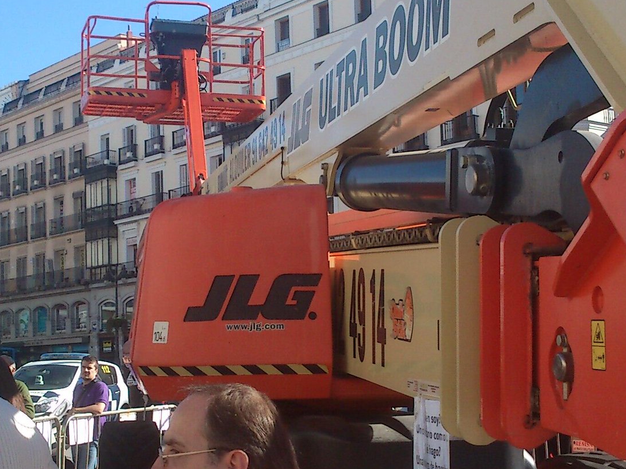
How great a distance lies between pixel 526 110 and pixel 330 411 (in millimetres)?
2178

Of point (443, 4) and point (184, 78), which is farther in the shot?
point (184, 78)

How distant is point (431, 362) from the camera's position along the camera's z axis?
333 centimetres

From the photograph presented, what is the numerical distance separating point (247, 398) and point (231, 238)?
2.25m

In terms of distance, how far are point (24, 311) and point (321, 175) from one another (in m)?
54.0

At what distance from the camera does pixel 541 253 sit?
254cm

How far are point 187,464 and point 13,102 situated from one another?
61364mm

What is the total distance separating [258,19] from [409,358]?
36778 mm

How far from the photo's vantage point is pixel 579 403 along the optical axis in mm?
2321

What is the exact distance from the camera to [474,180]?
303 centimetres

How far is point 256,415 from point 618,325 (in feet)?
2.78

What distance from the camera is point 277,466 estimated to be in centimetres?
209

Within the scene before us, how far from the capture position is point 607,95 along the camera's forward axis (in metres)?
2.42

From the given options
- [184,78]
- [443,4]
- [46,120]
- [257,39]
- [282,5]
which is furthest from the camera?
[46,120]

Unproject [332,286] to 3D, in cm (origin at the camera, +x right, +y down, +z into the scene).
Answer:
(9, 24, 439)

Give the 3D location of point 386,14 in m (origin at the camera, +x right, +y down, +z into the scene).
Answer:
(0.30, -0.91, 3.92)

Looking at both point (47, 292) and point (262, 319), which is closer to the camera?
point (262, 319)

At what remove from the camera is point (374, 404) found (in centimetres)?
471

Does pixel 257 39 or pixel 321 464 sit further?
pixel 257 39

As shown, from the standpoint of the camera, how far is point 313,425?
13.7 feet

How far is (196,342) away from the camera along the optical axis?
4372 millimetres

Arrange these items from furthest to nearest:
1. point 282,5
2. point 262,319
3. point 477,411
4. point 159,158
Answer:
point 159,158 > point 282,5 > point 262,319 > point 477,411

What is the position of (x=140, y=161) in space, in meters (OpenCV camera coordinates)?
(-8.89, -3.77, 47.93)
